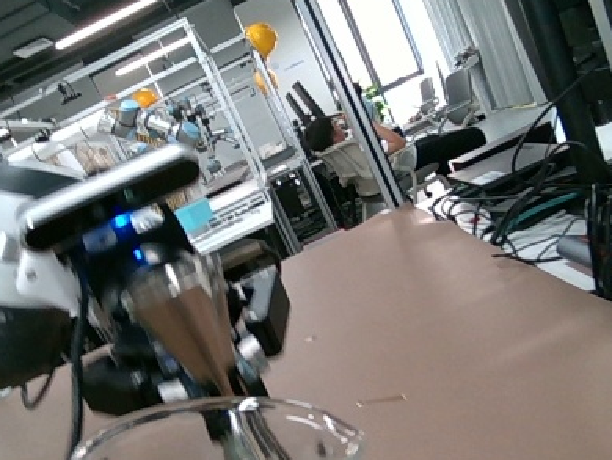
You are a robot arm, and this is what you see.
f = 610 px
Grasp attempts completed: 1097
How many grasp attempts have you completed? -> You have completed 1097 grasp attempts.
Depth estimate for the cup located at (178, 322), please. In centimetres, please. Digits only. -> 29.5
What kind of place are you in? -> You are in what looks like a robotics lab or workshop with office chairs and metal frames.
distance from camera to the spot at pixel (364, 297)? In centimetres, please. Digits only. -> 99.3
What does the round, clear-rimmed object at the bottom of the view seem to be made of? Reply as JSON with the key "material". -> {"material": "clear glass or plastic"}
Please compute the straight-line distance between the cup located at (178, 322) and the spot at pixel (77, 278). In centimetres, please. Digits only. -> 8.3
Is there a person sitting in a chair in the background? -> Yes, a person is leaning back in a chair in the background.
